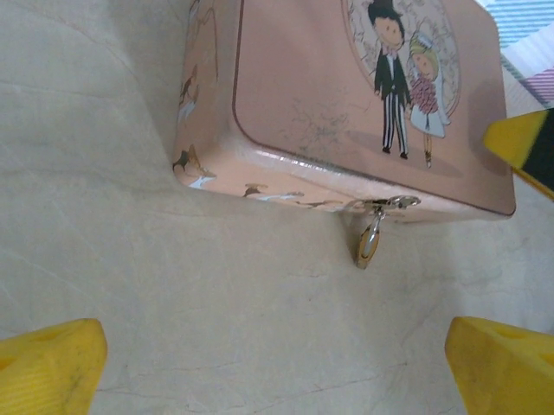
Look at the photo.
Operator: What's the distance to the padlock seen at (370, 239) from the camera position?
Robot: It's roughly 25.1cm from the lens.
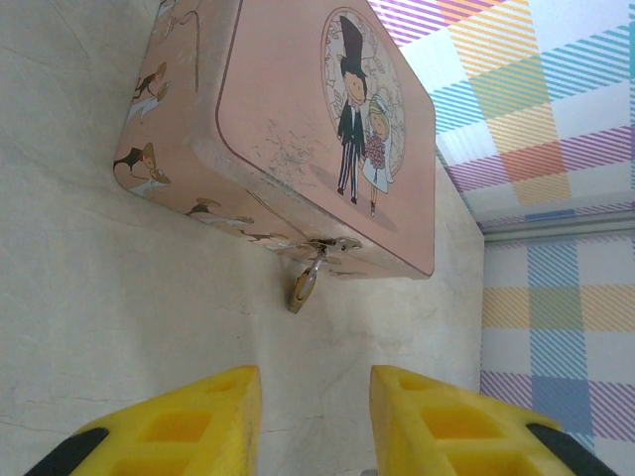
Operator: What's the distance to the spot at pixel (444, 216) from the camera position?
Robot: It's roughly 63.7cm from the lens.
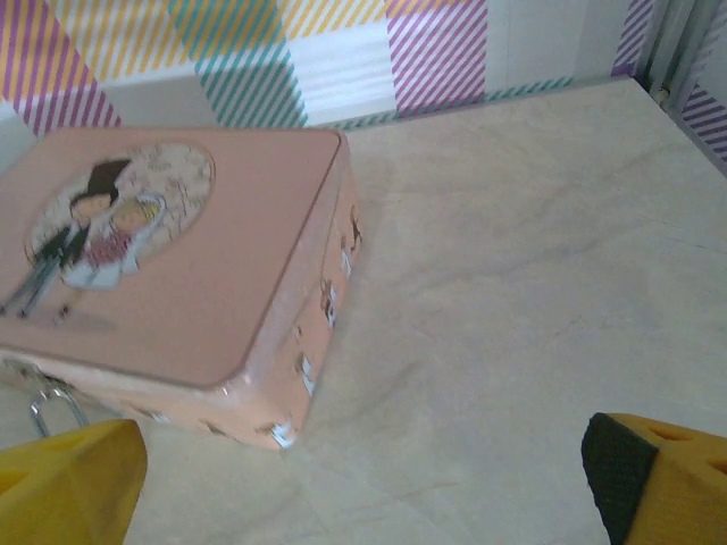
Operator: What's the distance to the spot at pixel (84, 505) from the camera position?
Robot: It's roughly 7.5cm from the lens.
